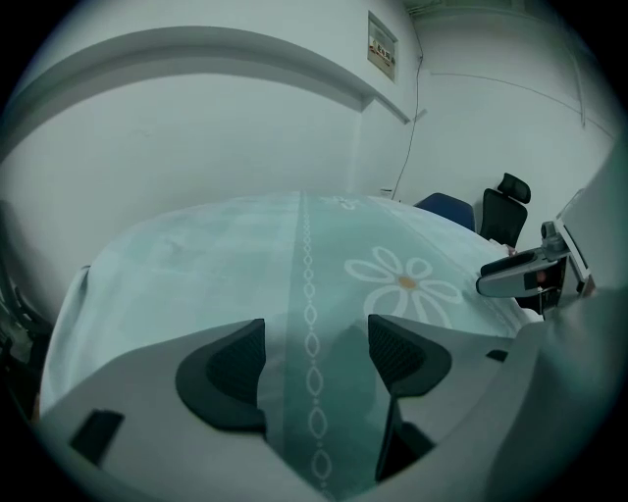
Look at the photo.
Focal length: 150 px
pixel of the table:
(206, 260)
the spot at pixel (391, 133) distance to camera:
1033 millimeters
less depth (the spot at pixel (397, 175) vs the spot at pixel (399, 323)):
the spot at pixel (399, 323)
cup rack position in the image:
no cup rack in view
